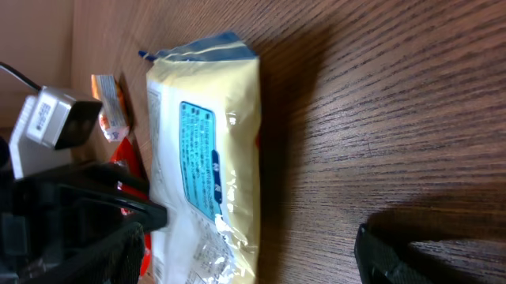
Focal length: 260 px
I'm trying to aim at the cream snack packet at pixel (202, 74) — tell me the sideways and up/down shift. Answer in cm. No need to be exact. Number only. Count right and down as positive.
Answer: (-2, -5)
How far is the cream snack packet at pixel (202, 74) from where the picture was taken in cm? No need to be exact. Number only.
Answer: 13
